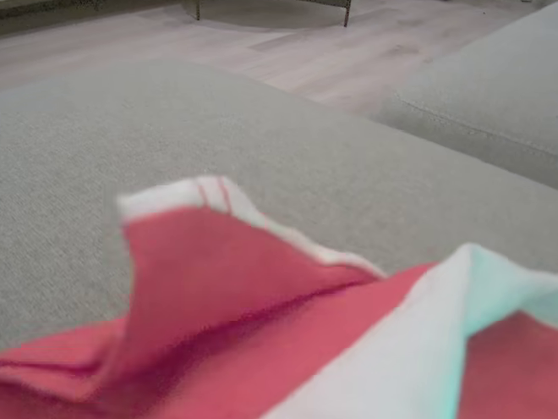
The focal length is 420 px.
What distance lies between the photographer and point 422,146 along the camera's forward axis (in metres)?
0.324

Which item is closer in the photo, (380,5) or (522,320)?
(522,320)

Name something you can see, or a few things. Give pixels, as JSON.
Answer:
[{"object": "garment", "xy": [238, 382]}]

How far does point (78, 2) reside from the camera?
89.30 inches

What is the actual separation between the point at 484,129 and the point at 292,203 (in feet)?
1.044

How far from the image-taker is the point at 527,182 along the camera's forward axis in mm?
291

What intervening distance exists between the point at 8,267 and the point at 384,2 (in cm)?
297.0

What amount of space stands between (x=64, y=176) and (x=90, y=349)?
0.594ft

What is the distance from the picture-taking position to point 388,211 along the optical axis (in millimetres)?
234

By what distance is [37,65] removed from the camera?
4.972 ft

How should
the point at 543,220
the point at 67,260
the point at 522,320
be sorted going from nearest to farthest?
1. the point at 522,320
2. the point at 67,260
3. the point at 543,220

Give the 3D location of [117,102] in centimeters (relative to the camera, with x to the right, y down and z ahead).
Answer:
(-13.2, -8.7, 34.8)

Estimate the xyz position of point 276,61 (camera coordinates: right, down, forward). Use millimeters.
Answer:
(-13, -554, 1703)

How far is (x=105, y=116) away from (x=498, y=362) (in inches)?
12.11

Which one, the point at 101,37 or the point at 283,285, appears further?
the point at 101,37

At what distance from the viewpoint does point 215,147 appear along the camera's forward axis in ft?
0.928

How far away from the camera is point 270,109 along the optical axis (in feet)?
1.171

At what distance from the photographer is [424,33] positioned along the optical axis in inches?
86.65
